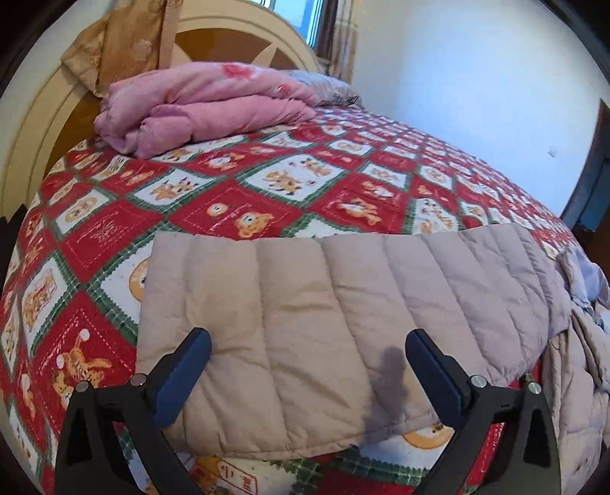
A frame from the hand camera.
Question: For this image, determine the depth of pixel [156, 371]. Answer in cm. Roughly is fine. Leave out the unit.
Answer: 6

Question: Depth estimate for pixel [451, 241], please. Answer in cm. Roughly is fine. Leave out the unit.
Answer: 19

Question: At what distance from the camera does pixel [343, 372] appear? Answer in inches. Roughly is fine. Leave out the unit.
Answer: 4

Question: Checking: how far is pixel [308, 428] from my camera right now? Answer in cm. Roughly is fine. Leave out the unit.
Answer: 9

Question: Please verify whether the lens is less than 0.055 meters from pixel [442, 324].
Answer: No

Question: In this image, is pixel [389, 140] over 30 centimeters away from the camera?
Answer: Yes

